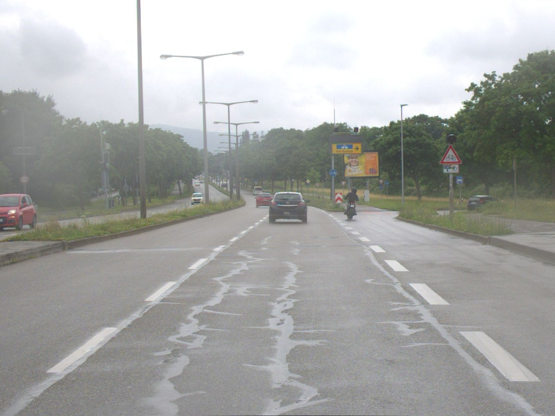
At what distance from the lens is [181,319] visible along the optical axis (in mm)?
13350

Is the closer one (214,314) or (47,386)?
(47,386)

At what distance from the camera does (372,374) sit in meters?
9.70

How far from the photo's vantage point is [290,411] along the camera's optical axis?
8.04 metres

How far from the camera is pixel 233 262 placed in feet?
74.6

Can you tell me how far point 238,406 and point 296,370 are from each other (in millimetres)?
1508

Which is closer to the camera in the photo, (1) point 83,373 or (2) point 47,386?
(2) point 47,386

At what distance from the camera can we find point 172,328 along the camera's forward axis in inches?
495

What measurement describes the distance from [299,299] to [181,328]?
3.47m

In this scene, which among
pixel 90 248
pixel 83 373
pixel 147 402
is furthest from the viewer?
pixel 90 248

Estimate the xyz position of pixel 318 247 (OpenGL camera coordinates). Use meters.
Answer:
(0.97, -0.92, -28.07)

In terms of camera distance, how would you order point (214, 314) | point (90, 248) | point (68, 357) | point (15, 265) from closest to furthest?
point (68, 357)
point (214, 314)
point (15, 265)
point (90, 248)

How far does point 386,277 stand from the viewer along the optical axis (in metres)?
19.5

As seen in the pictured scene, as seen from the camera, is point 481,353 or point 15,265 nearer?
point 481,353

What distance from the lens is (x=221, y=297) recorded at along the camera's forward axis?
51.4 feet

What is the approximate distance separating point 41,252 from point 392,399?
16593 millimetres

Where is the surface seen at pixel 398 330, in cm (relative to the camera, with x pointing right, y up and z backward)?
(129, -130, -1268)

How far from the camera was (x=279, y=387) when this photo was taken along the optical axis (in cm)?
900

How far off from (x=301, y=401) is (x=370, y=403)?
1.65 ft

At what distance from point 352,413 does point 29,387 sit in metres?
2.60

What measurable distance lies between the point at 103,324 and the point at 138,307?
1863 millimetres

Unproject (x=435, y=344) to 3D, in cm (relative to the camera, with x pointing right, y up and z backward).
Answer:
(155, -133, -1165)

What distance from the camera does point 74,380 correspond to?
915cm
